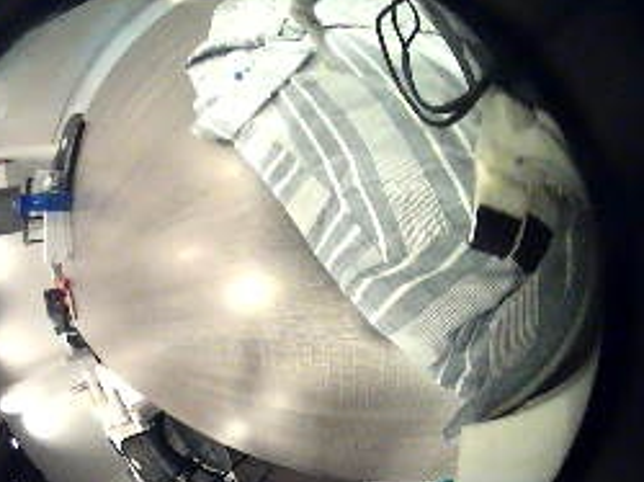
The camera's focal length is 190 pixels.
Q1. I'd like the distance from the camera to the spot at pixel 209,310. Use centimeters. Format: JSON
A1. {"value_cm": 15.0}

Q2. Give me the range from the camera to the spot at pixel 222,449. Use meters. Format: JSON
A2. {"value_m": 0.501}

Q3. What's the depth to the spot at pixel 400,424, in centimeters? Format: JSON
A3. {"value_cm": 10.8}

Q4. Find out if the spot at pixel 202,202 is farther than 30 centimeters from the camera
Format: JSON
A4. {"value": false}

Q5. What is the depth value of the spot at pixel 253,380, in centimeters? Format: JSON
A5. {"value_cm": 13.6}

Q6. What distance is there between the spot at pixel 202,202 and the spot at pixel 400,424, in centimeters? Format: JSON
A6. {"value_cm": 25.5}

